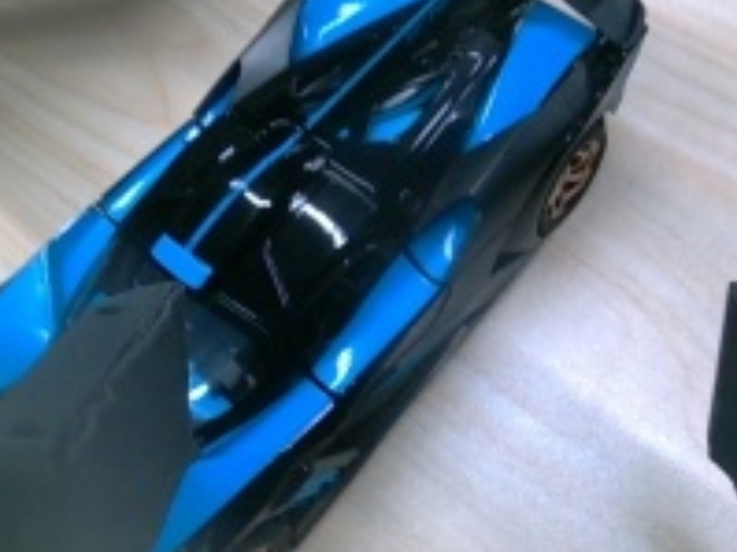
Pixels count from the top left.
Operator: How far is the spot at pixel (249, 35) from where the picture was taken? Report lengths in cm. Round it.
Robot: 19 cm
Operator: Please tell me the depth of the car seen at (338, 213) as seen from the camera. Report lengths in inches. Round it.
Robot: 5 in
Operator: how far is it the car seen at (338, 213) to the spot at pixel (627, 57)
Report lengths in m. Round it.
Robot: 0.06 m
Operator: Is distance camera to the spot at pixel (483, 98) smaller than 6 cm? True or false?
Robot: False
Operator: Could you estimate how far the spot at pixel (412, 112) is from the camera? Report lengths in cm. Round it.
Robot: 13 cm
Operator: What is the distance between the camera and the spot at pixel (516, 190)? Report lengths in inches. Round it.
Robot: 5 in
